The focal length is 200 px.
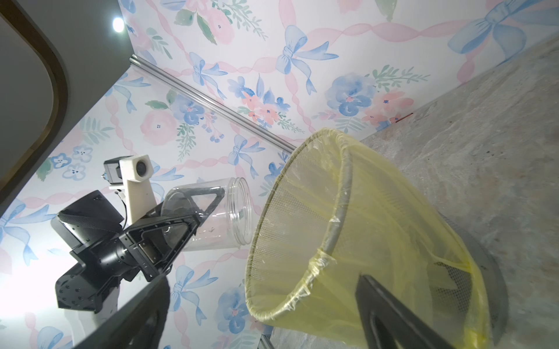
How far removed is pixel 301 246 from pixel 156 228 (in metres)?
0.264

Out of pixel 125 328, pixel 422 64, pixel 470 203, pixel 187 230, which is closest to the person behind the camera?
pixel 125 328

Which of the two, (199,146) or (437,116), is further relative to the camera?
(199,146)

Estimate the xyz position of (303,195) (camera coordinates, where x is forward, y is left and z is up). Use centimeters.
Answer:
(39.4, -7.2, -3.9)

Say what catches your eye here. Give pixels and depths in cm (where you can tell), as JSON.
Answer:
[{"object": "yellow-lined bin", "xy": [342, 196], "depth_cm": 18.2}, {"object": "clear jar", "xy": [224, 211]}]

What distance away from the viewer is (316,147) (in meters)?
0.328

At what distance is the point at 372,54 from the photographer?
1.586 ft

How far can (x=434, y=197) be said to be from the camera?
38.4 cm

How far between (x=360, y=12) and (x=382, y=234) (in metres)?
0.463

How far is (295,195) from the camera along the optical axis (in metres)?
0.401

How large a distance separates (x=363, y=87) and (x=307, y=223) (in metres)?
0.413

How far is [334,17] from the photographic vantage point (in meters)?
0.449

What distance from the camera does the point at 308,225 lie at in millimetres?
400

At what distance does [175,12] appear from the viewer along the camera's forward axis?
595mm

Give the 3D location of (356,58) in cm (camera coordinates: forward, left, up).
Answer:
(50.4, -22.9, 28.1)

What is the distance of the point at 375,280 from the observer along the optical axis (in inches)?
3.35

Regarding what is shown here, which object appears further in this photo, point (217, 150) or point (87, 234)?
point (217, 150)

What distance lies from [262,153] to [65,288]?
0.753 m
